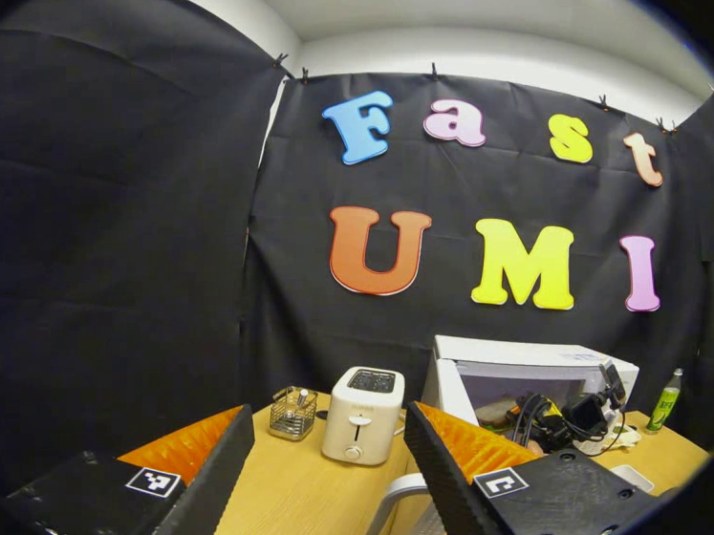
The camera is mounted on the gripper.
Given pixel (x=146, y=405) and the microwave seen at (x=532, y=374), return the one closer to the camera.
microwave seen at (x=532, y=374)
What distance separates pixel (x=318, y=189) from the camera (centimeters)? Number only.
96.8
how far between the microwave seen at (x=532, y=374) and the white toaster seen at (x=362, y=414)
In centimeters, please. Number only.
27.5
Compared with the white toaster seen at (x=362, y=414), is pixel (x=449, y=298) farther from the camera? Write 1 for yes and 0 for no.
1
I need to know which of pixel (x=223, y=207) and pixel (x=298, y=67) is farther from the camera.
pixel (x=298, y=67)
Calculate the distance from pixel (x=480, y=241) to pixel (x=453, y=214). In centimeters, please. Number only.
12.6
